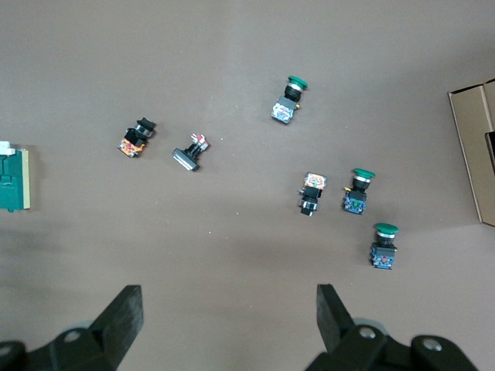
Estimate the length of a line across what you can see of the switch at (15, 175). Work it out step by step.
Real span ≈ 12.2 cm
Edges: (15, 149), (15, 210)
Span in pixels = 210 − 149 = 61 px
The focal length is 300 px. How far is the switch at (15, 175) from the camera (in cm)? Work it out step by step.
Depth = focal length × real span ÷ span in pixels = 300 × 12.2 ÷ 61 = 60.0 cm
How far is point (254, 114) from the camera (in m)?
0.552
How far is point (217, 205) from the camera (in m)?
0.579
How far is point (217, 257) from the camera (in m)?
0.591
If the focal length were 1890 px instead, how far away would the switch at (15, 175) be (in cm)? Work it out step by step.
Depth = focal length × real span ÷ span in pixels = 1890 × 12.2 ÷ 61 = 378.0 cm
